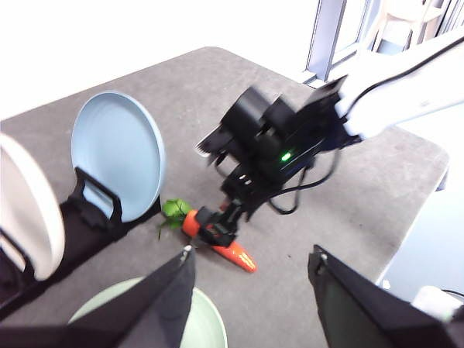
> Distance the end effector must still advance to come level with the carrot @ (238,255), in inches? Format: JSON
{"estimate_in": 13.8}
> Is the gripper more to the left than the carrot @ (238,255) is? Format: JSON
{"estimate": false}
